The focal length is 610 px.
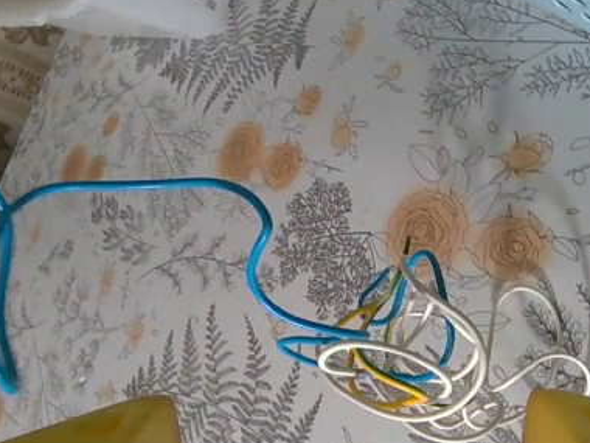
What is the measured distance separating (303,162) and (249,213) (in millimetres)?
46

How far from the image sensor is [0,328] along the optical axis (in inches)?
20.58

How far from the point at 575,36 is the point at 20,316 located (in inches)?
18.10

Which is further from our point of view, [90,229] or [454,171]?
[90,229]

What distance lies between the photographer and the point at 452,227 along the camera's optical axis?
0.837ft

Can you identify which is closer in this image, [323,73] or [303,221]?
[303,221]

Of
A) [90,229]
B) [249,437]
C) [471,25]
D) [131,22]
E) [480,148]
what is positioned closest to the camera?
[480,148]

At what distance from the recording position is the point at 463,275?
0.806 ft

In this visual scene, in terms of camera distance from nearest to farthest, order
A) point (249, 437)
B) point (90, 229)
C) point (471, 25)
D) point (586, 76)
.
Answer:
1. point (586, 76)
2. point (471, 25)
3. point (249, 437)
4. point (90, 229)

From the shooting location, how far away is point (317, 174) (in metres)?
0.320

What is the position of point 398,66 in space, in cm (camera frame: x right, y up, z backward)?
(5.3, 7.9, -30.2)

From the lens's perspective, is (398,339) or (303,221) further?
(303,221)

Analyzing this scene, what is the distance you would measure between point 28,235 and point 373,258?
376mm

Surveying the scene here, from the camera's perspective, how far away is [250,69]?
1.271ft

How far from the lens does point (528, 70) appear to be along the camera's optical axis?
0.249 m

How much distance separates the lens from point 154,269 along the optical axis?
1.312ft

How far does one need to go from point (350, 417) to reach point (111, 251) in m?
0.243

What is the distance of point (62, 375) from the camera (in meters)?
0.440

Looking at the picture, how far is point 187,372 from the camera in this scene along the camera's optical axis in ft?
1.146

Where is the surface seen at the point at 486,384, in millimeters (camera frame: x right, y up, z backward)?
(72, -61, -225)

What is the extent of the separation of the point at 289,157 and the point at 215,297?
0.293ft

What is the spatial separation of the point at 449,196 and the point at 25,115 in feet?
1.913

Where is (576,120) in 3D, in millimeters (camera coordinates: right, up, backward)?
(111, 40, -229)
